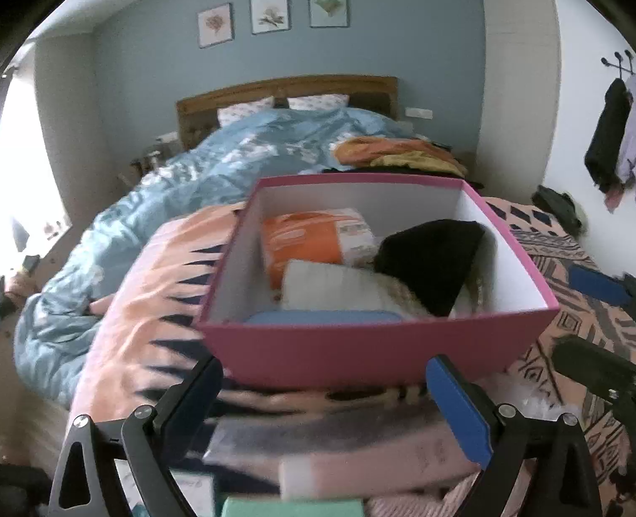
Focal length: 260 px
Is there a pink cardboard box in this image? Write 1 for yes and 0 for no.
1
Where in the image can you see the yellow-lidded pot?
I can't find the yellow-lidded pot in this picture.
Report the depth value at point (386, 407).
Point (386, 407) has a depth from the camera of 0.192 meters.
